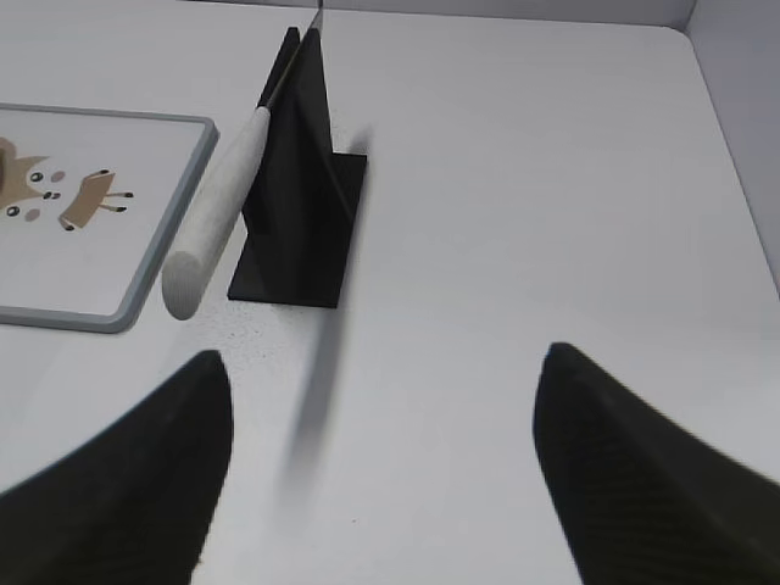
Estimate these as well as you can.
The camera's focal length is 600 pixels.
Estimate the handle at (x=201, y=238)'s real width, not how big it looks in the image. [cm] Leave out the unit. 2.1
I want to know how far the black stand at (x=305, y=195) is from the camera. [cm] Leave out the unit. 41.0
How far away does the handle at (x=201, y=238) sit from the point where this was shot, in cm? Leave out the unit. 26.1
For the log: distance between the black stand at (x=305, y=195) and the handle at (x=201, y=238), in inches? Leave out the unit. 6.1
